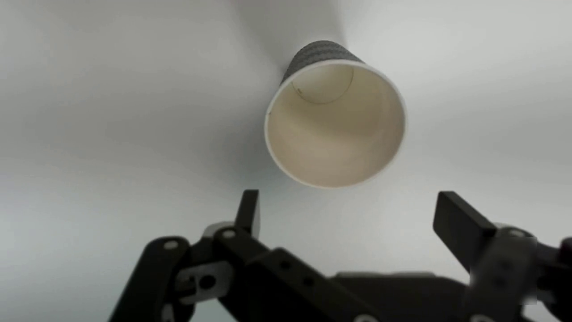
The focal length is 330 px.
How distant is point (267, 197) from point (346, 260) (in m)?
0.15

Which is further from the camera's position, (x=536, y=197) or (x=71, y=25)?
(x=536, y=197)

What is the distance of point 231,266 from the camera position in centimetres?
10.8

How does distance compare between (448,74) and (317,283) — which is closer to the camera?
(317,283)

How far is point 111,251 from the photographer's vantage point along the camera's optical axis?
1.475 feet

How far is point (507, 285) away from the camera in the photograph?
0.08 meters

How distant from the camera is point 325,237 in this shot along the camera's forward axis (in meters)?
0.43

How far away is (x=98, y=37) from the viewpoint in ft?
1.00

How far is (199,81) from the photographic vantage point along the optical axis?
32.7 centimetres

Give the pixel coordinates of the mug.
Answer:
(335,130)

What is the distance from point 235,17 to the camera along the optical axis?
297 mm

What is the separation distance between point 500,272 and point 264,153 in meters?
0.29

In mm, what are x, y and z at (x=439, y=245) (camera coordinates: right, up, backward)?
(204, -112, -442)

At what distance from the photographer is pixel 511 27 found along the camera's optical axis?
0.30 meters

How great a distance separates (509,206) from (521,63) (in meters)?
0.18

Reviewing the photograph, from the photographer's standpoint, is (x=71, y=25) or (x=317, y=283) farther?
(x=71, y=25)

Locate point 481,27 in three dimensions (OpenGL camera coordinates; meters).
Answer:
(0.176, 0.123, -0.300)

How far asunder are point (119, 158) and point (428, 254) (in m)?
0.41
